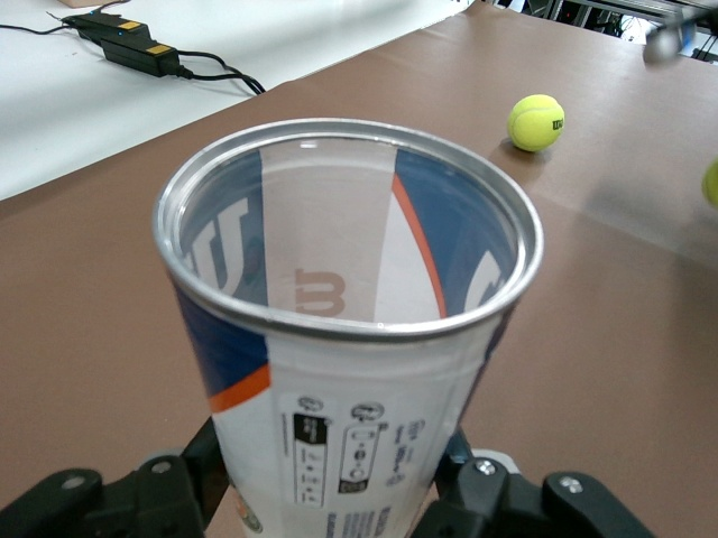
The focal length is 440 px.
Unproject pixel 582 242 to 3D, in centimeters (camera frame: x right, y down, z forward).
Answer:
(22.2, -3.1, 43.6)

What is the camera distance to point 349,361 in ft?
0.25

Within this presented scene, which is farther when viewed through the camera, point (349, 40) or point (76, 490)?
point (349, 40)

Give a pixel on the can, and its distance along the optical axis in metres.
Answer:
[337, 336], 0.073 metres

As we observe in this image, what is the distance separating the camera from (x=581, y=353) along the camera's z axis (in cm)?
33.4

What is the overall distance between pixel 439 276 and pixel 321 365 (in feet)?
0.23

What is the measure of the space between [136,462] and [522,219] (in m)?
0.25

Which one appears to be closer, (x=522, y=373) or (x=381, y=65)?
(x=522, y=373)

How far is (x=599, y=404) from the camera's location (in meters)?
0.30

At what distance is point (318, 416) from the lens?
86 mm

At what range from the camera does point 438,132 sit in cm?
57.3

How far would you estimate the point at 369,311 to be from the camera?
0.16 meters

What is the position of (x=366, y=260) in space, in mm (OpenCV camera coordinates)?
(1, -5, 150)

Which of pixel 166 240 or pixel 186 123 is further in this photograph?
pixel 186 123

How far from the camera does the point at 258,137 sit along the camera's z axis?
0.401 feet

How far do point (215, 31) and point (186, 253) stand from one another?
83.5 cm

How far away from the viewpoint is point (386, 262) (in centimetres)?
14.9

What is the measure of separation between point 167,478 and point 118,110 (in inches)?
22.53
